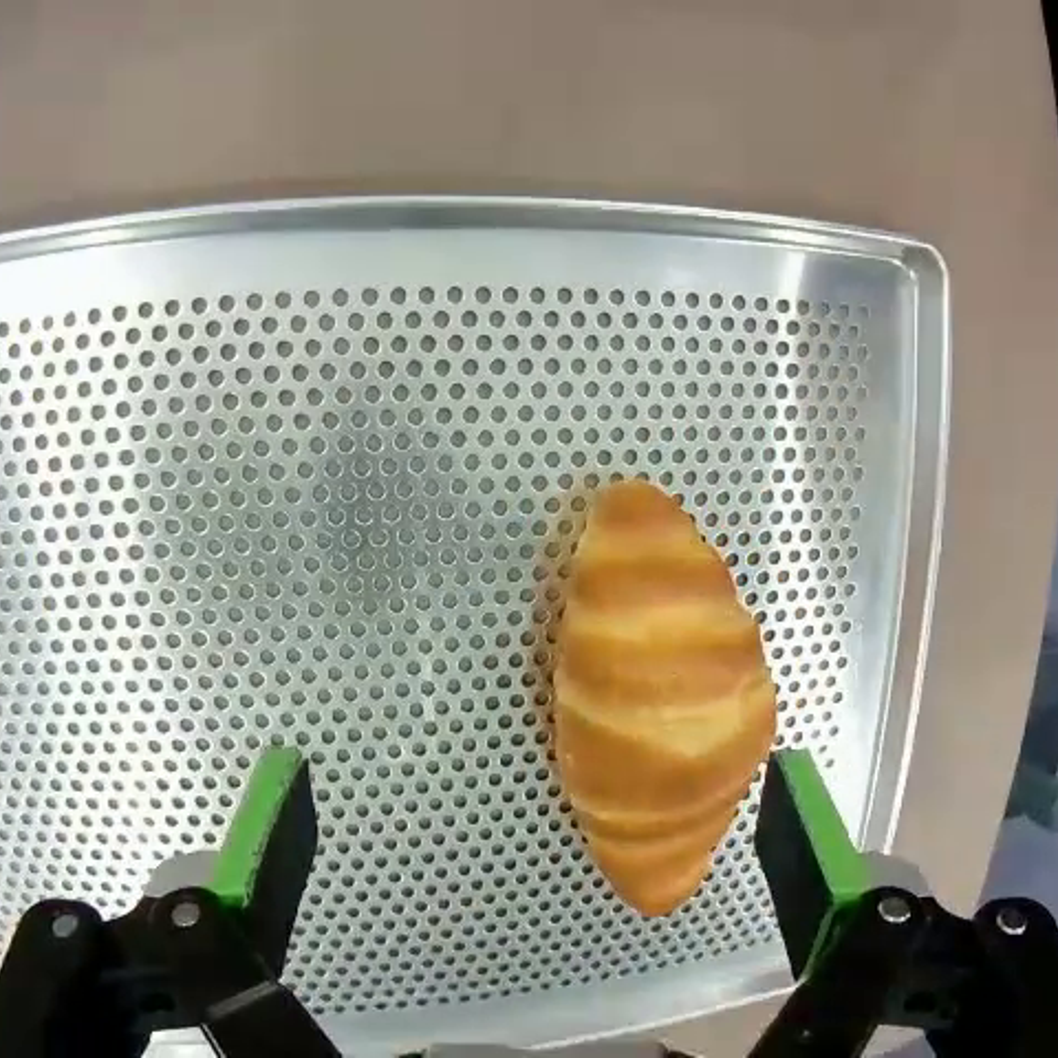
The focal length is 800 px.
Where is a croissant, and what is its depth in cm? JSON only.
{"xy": [657, 691], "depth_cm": 20.9}
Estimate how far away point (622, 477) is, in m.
0.242
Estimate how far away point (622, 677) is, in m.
0.211
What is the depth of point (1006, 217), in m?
0.254
